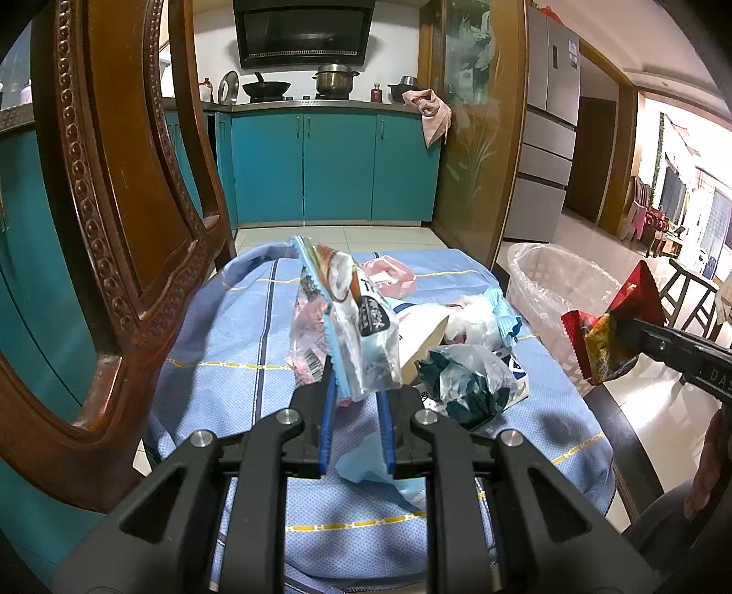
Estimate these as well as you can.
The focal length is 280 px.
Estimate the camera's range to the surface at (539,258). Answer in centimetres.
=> 43.2 centimetres
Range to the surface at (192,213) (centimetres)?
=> 27.1 centimetres
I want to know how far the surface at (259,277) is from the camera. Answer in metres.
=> 0.402 metres
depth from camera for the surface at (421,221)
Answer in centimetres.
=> 180.3 centimetres
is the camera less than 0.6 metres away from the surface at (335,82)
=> no
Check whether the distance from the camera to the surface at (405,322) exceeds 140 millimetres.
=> yes
